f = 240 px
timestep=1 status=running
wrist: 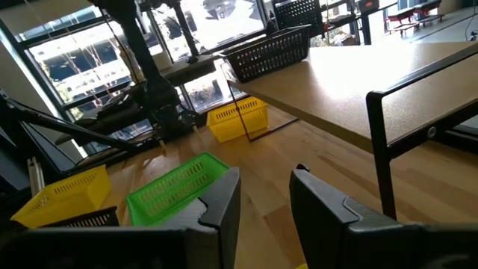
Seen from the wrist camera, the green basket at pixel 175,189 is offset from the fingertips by 5 inches left.
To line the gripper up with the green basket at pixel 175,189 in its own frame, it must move 7 inches down.
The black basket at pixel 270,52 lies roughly 14 inches from the fingertips.
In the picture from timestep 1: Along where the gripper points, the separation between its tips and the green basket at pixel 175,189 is 10 inches.
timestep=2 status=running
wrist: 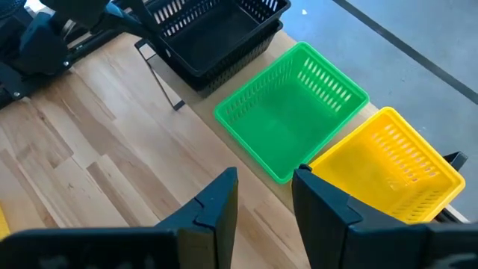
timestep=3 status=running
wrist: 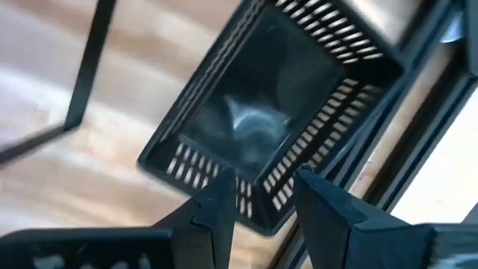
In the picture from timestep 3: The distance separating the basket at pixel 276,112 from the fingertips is 4 inches.
